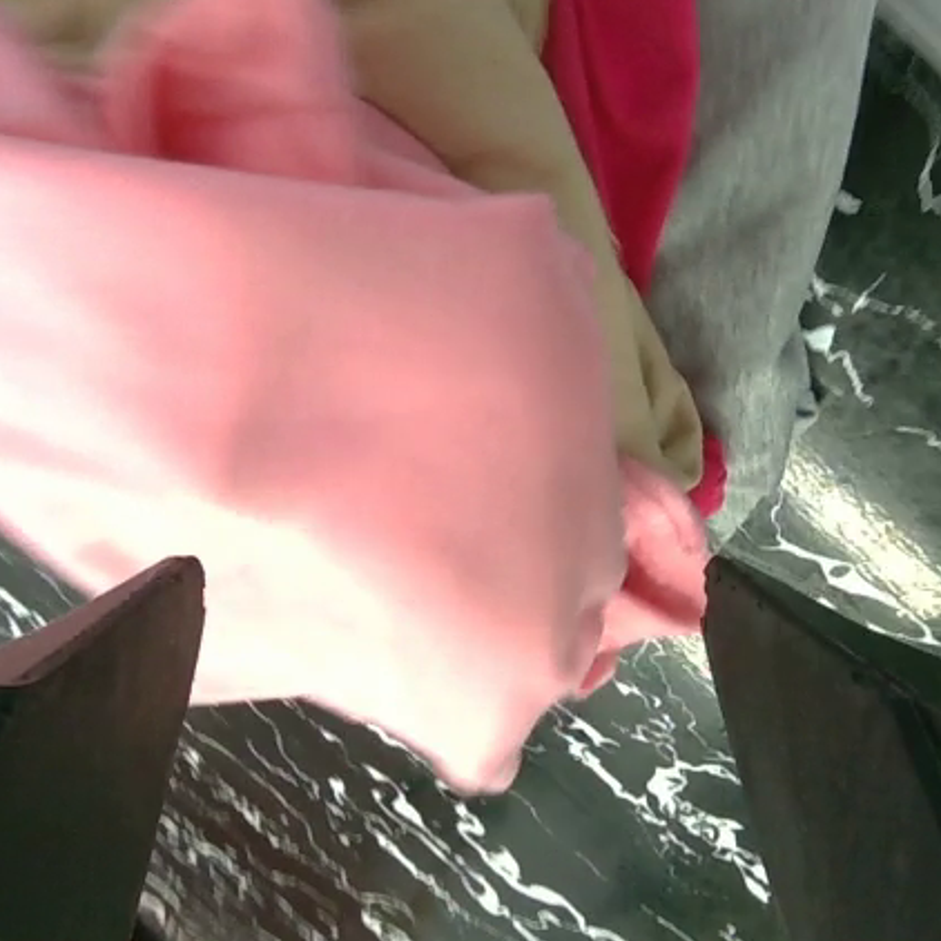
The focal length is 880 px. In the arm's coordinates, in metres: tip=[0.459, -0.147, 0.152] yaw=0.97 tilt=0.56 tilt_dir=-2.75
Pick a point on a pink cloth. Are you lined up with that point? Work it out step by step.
Pink cloth: at (170, 302)
Where the gripper would land: (483, 538)
Gap right in the picture ≈ -0.051 m
Gap up in the picture ≈ 0.043 m
Picture right, in the arm's axes = (cos(yaw), sin(yaw)) = (cos(0.97), sin(0.97)) = (0.565, 0.825)
Picture up, in the arm's axes = (-sin(yaw), cos(yaw)) = (-0.825, 0.565)
Move = gap right * picture right + gap up * picture up = -0.051 * (0.565, 0.825) + 0.043 * (-0.825, 0.565) = (-0.064, -0.018) m
Goal = tip + move = (0.459, -0.147) + (-0.064, -0.018) = (0.395, -0.165) m
Distance to move = sqrt((-0.064)^2 + (-0.018)^2) = 0.066 m
Lined up (within 0.02 m)? 0.066 >= 0.02, so no
